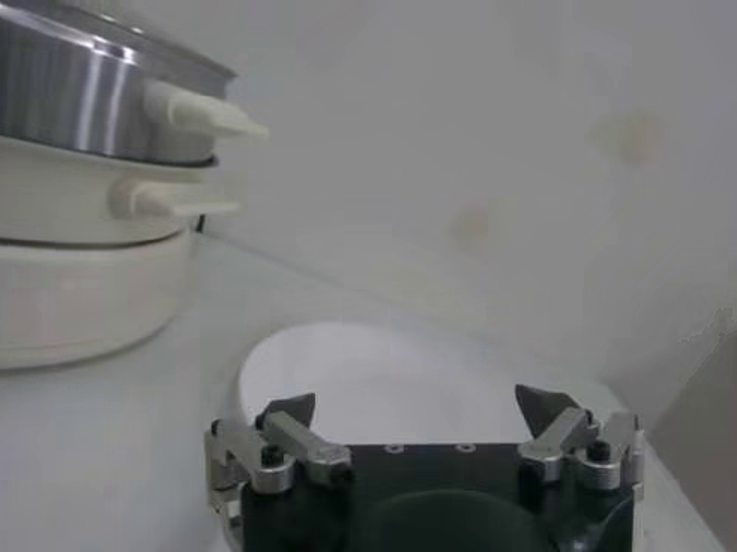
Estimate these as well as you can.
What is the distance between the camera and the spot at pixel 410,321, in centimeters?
66.3 cm.

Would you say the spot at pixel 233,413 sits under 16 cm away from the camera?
No.

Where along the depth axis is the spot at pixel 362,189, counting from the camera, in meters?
0.681 m.

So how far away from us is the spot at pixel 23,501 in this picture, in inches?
9.5 in.

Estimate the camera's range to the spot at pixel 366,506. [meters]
0.134 m.

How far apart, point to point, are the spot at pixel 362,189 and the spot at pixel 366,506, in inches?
22.6 in.

